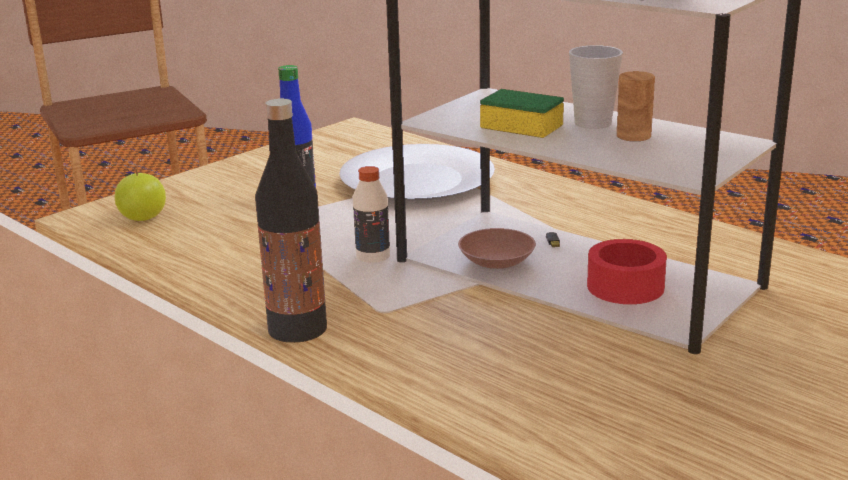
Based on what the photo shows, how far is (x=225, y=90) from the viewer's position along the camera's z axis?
15.123 ft

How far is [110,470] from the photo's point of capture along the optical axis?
1.44 m

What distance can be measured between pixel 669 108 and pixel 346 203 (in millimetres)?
2557

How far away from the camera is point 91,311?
132.5 centimetres

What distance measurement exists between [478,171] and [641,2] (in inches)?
26.74

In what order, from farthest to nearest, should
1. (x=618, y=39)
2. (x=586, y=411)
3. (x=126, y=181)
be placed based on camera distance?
(x=618, y=39) → (x=126, y=181) → (x=586, y=411)

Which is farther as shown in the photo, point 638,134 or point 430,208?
point 430,208

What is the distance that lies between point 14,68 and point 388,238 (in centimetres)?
385.9

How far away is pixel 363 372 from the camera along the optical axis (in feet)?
4.23

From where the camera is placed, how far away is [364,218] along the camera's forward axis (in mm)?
1536

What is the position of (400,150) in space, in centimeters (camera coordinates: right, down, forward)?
(-3.2, -12.3, 149.2)

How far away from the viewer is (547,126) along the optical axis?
4.626 ft

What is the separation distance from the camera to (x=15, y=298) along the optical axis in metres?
1.49

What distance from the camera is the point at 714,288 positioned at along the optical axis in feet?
4.75

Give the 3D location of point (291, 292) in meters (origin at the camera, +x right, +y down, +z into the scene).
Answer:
(-0.163, 0.064, 1.330)

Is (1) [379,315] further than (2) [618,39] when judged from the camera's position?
No

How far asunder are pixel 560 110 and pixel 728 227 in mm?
385
